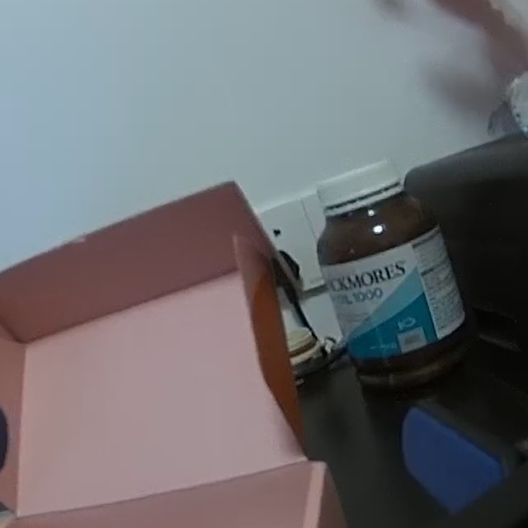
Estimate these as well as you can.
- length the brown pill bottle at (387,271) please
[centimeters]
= 16.3
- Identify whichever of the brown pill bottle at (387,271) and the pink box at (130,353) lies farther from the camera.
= brown pill bottle
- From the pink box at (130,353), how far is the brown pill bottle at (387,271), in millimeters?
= 195
